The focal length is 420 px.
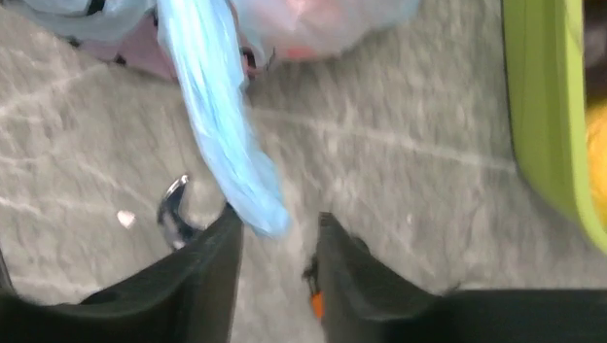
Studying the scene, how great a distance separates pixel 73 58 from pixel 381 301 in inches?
9.05

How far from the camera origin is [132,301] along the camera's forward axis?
71mm

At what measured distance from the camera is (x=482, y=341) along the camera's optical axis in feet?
0.10

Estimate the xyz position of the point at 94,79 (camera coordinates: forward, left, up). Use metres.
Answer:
(0.236, 0.119, 0.053)

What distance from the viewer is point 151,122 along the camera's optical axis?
246 millimetres

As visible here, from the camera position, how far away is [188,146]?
252 mm

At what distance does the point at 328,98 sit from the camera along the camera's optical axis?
0.26 metres

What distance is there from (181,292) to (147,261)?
0.20m

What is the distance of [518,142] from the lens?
27.6 centimetres

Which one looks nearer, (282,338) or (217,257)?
(217,257)

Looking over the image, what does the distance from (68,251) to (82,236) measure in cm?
1.2

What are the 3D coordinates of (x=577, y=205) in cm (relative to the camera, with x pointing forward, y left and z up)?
(21.8, -14.0, -1.7)

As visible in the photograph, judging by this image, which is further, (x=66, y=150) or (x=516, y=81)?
(x=516, y=81)

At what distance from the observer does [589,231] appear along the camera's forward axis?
22.1cm

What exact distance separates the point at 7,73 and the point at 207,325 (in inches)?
8.66

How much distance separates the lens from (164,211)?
0.25m

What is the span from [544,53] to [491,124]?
0.237 feet

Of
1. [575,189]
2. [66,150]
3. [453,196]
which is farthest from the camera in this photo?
[453,196]

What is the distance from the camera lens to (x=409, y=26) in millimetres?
267

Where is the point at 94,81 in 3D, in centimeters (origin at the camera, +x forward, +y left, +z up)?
(23.6, 11.9, 5.2)

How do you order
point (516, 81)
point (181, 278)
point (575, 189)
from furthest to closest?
point (516, 81), point (575, 189), point (181, 278)

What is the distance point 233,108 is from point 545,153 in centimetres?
19.5

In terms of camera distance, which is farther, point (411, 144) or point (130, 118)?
point (411, 144)
